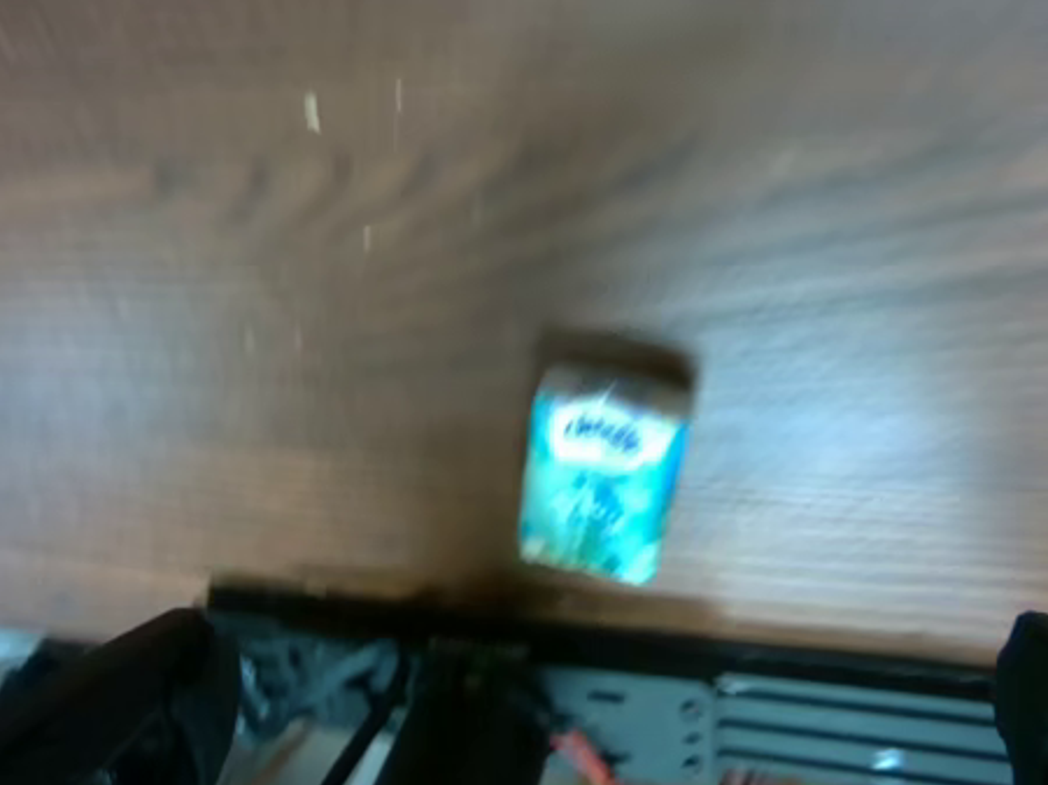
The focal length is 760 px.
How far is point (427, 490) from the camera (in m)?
0.314
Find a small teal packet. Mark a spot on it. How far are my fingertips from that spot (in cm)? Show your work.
Where the fingertips would meet: pixel (581, 656), depth ≈ 9.5 cm
Small teal packet: pixel (611, 420), depth ≈ 24.4 cm
Forward = object depth - fingertip depth = 24.4 - 9.5 = 14.9 cm
Right of the fingertips ≈ 0.8 cm
Down from the fingertips ≈ -2.4 cm
Straight-line distance = √(forward² + right² + down²) = √(14.9² + 0.8² + (-2.4)²) = 15.1 cm
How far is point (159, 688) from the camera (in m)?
0.078
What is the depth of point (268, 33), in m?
0.231
